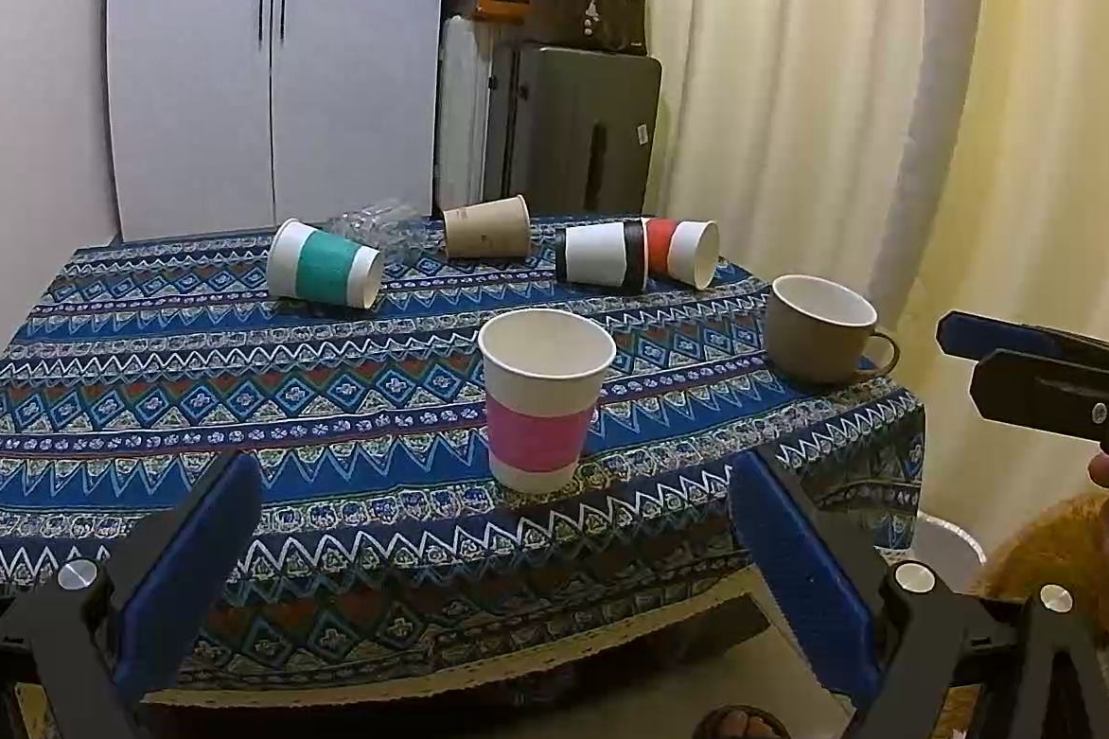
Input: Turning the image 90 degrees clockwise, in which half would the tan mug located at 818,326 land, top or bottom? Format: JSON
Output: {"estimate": "bottom"}
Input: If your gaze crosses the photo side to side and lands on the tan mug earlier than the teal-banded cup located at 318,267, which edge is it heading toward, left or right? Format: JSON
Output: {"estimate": "left"}
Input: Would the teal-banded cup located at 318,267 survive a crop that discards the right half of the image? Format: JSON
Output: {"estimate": "yes"}
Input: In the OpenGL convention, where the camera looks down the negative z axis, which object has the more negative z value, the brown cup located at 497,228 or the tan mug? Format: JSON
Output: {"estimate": "the brown cup"}
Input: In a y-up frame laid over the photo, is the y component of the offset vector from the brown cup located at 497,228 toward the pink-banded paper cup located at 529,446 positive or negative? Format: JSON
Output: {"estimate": "negative"}
